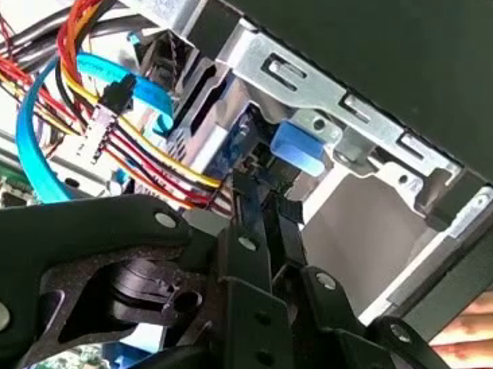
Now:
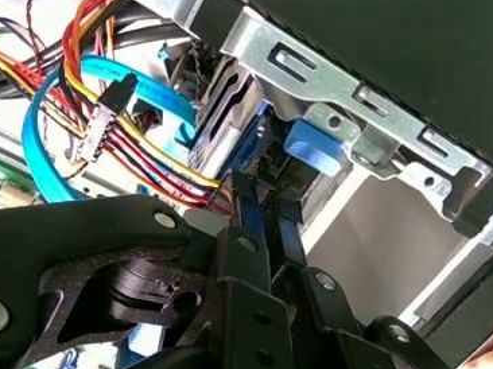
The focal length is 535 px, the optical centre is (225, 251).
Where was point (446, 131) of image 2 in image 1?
[422, 135]
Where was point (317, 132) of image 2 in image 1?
[302, 134]
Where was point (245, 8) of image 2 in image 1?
[241, 20]
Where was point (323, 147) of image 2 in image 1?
[308, 149]
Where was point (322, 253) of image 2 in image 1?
hidden
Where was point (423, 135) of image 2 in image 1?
[402, 139]
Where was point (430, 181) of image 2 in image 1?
[404, 179]
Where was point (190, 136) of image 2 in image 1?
[168, 127]
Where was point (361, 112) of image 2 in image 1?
[346, 118]
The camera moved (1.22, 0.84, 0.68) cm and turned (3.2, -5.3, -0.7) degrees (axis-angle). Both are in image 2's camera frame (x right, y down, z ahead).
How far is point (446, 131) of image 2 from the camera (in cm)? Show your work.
Same point in image 1: (422, 135)
Lens distortion: small
Corrected for the turn = (422, 135) rotated by (-3.2, 5.3, 0.7) degrees = (479, 165)
Disparity in y = 165 − 131 = 34 px
Pixels from centre = 165 − 251 = -86 px
Depth = (focal length × move down − pixels from centre × move ahead) / disparity = (535 × 0.84 − (-86) × 0.68) / 34 = (449.4 − (-58.48)) / 34 = 507.88 / 34 = 14.9 cm
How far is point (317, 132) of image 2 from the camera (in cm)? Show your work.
Same point in image 1: (302, 134)
Lens distortion: small
Corrected for the turn = (302, 134) rotated by (-3.2, 5.3, 0.7) degrees = (354, 164)
Disparity in x = 354 − 317 = 37 px
Pixels from centre = 354 − 225 = 129 px
Depth = (focal length × move right − pixels from centre × move ahead) / disparity = (535 × 1.22 − 129 × 0.68) / 37 = (652.7 − 87.72) / 37 = 564.98 / 37 = 15.3 cm
